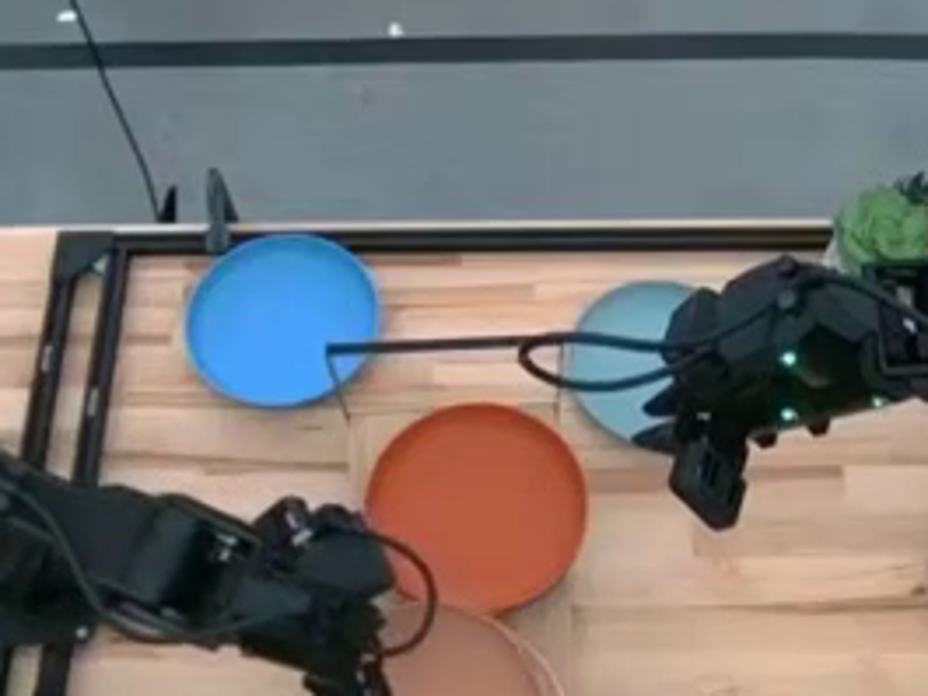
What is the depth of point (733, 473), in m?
0.72
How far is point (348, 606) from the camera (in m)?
0.71
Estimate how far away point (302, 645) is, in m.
0.68
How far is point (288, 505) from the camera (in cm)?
85.4
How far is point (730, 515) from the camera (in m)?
0.71
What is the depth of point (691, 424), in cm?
74.9
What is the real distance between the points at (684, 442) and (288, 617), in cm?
26.9
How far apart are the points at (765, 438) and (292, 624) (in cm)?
32.8
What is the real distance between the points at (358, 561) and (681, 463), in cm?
24.1
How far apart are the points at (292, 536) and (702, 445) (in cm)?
32.5
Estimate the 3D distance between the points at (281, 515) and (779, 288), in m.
0.42
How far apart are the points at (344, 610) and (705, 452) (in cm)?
24.9
